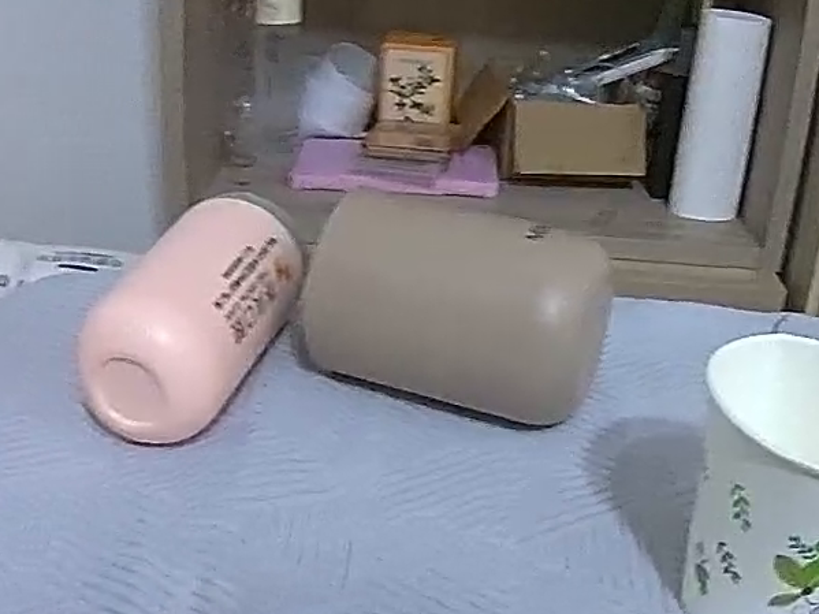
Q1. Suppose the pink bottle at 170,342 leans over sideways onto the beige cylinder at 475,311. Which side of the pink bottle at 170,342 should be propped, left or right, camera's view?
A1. right

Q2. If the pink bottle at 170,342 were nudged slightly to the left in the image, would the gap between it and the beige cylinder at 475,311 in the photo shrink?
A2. no

